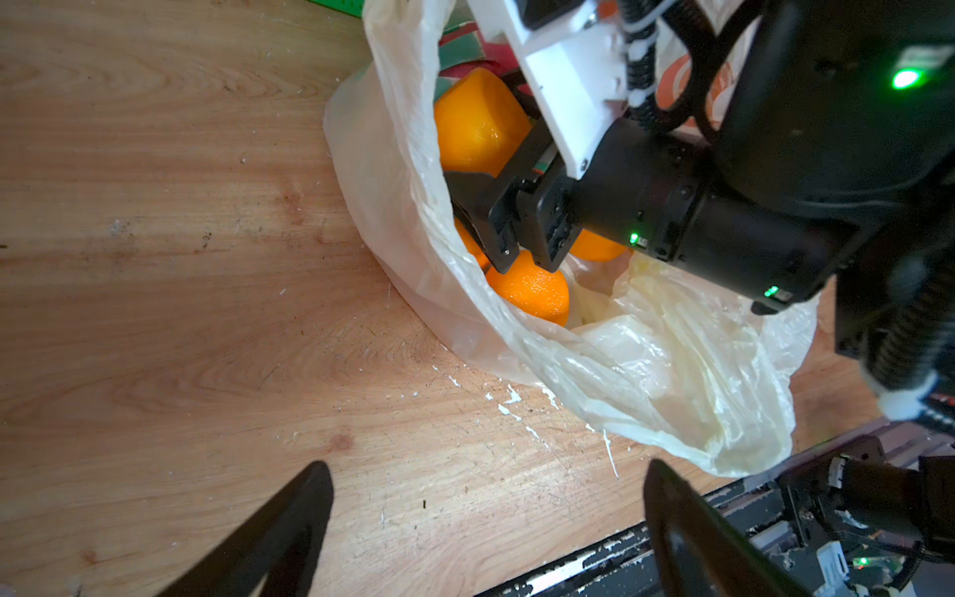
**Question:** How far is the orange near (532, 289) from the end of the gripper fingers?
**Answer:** 168 mm

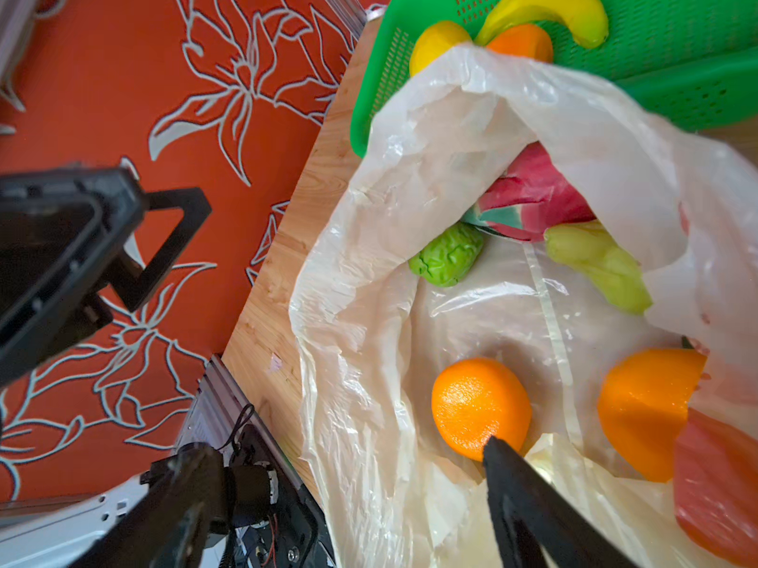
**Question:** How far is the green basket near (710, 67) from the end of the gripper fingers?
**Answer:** 257 mm

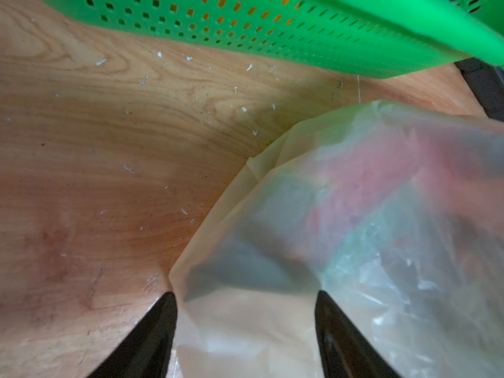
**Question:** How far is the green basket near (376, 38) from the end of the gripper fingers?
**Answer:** 156 mm

